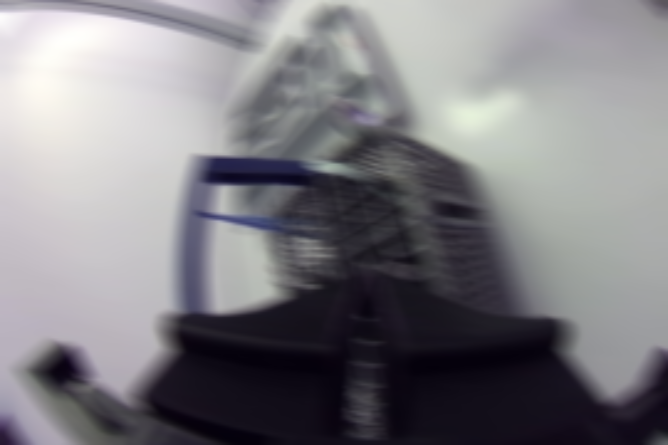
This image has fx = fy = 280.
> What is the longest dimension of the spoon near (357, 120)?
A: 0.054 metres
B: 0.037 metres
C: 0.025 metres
B
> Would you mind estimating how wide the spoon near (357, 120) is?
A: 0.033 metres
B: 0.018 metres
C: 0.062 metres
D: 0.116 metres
B
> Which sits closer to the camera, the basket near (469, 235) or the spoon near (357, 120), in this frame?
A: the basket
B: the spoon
B
